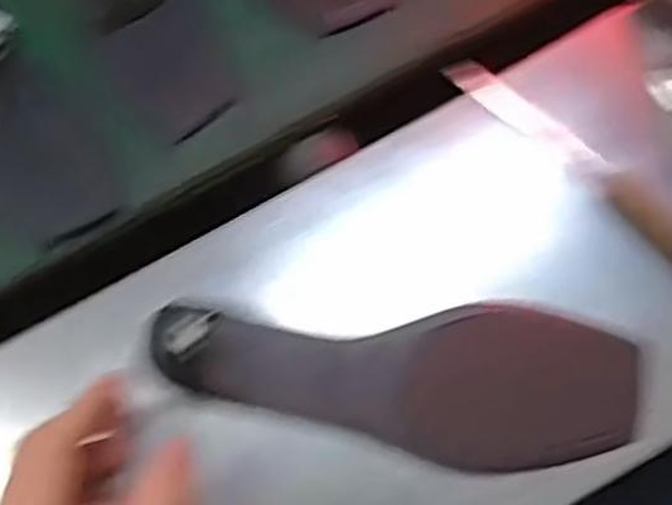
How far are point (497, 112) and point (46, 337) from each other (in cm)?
26.6

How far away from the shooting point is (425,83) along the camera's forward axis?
455 mm

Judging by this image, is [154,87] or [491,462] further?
[154,87]

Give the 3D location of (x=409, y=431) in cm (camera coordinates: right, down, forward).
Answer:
(3.4, 8.2, 38.8)

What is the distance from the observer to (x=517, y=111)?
17.22 inches

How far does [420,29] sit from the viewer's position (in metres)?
0.498

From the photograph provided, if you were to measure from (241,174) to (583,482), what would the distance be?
232mm

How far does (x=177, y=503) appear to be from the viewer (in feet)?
1.093

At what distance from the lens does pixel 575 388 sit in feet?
1.282

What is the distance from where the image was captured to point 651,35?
17.79 inches

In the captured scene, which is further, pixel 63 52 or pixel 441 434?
pixel 63 52

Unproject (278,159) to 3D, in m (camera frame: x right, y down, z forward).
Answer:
(-0.032, -0.051, 0.462)

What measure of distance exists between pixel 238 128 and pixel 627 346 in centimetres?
23.0

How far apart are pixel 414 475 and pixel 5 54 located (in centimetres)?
32.6

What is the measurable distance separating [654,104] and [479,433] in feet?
0.647

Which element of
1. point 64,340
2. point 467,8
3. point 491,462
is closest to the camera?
point 491,462

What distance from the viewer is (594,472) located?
1.255ft

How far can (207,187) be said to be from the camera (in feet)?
1.489

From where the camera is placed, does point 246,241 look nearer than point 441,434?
No

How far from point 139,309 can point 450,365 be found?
0.559 ft

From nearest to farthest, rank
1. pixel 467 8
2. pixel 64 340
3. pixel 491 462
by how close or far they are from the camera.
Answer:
pixel 491 462
pixel 64 340
pixel 467 8

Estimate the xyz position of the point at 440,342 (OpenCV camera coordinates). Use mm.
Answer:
(49, 42, 394)

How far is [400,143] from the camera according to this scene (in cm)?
45.7
